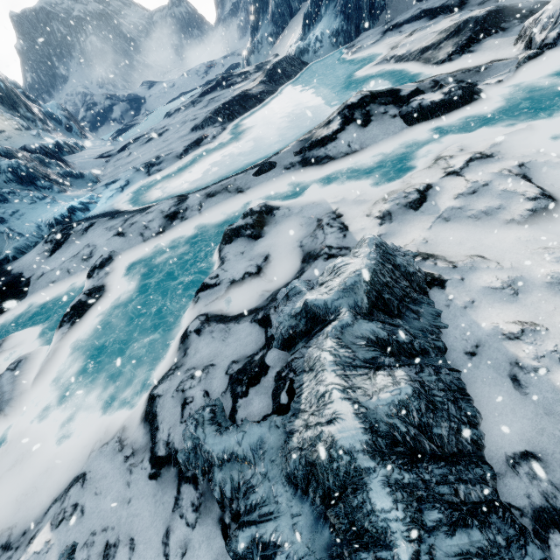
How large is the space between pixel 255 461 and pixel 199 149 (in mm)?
16204

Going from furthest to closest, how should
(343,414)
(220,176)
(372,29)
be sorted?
(372,29), (220,176), (343,414)

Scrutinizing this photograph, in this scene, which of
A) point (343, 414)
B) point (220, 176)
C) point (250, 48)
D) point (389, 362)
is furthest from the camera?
point (250, 48)

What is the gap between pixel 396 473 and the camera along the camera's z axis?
194 centimetres

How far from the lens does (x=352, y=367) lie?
261cm

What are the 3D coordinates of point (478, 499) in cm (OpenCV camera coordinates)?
(154, 170, 218)

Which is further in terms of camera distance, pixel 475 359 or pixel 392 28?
pixel 392 28

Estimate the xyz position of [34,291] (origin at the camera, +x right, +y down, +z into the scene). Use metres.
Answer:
(-8.34, 0.40, 9.52)

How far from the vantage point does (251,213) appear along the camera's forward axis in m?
6.92

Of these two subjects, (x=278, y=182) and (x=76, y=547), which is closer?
(x=76, y=547)

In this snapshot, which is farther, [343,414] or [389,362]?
[389,362]

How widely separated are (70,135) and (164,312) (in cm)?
3487

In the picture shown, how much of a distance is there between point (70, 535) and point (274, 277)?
4471 mm

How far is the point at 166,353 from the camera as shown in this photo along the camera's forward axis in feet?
17.7

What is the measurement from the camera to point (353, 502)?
1.97 m

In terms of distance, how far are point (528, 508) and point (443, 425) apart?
30.9 inches

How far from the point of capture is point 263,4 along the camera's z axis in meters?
33.0

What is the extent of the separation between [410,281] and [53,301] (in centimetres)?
1041

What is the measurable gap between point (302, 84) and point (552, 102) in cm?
1631

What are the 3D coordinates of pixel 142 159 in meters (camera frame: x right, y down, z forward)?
(-9.38, -8.19, 19.06)

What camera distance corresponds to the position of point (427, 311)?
11.5ft

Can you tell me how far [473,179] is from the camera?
5.02 meters

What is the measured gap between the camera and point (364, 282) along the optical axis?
10.3 ft
